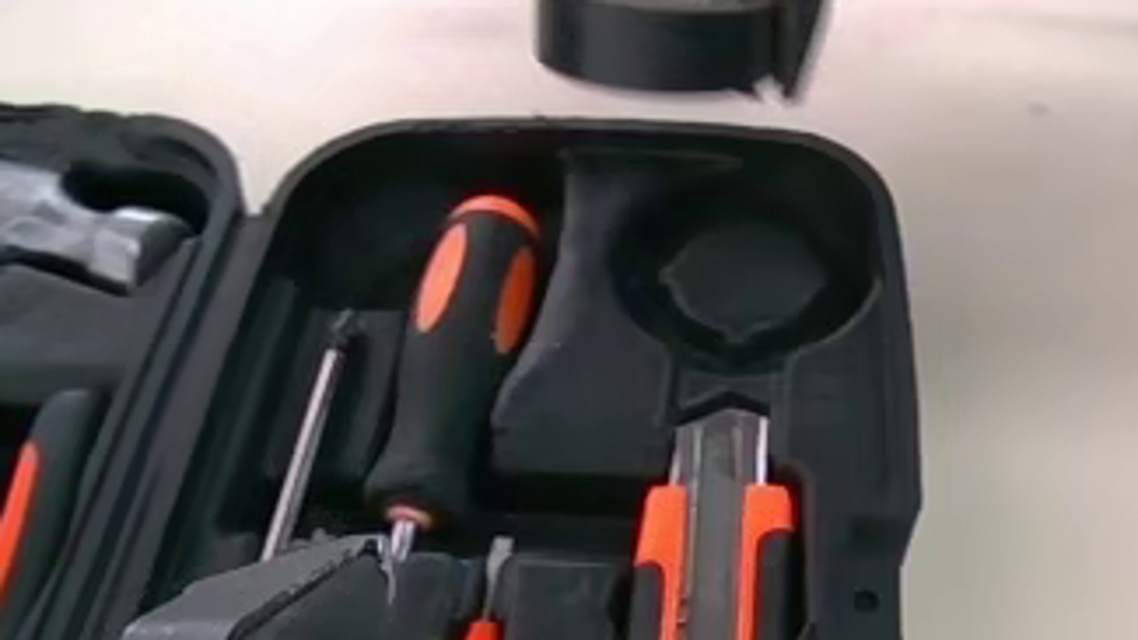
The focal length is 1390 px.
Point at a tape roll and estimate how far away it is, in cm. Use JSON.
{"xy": [628, 19], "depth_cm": 26.1}
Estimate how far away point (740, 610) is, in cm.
24.7
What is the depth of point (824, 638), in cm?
23.8
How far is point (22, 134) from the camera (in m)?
0.325
